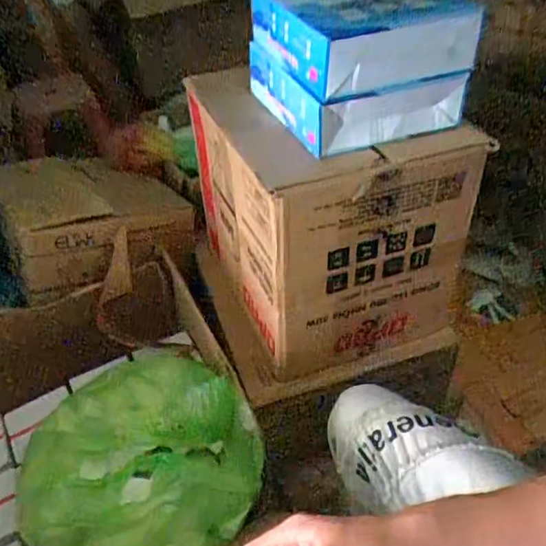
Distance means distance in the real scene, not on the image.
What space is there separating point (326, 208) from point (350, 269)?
131 mm

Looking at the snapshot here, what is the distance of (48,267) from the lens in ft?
3.425

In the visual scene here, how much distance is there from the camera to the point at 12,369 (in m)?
1.053

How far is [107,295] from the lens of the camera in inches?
42.07

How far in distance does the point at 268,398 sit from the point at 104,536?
0.309 m

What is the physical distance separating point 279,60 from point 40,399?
2.488 feet

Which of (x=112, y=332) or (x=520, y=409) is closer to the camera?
(x=112, y=332)

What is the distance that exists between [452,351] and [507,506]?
1.863ft

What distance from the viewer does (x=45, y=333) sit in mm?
1049

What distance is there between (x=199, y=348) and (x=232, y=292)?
132 mm

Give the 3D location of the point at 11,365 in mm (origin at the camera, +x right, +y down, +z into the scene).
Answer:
(-501, 177, 1052)

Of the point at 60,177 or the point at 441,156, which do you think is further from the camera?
the point at 60,177

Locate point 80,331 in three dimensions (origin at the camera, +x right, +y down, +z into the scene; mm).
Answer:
(-373, 114, 1062)

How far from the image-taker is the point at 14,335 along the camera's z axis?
104.2cm

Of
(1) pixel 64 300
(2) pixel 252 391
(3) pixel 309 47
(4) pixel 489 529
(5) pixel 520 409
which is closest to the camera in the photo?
(4) pixel 489 529

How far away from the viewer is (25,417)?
102.4cm

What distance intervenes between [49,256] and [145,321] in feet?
0.716

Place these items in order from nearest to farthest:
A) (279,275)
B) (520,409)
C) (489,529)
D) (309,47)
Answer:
(489,529)
(309,47)
(279,275)
(520,409)

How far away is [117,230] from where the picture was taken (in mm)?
1068

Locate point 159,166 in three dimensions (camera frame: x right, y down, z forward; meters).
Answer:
(-0.262, -0.246, 1.271)

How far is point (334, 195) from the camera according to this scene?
0.697 metres

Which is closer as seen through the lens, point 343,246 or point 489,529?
point 489,529

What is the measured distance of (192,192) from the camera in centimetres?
130.8
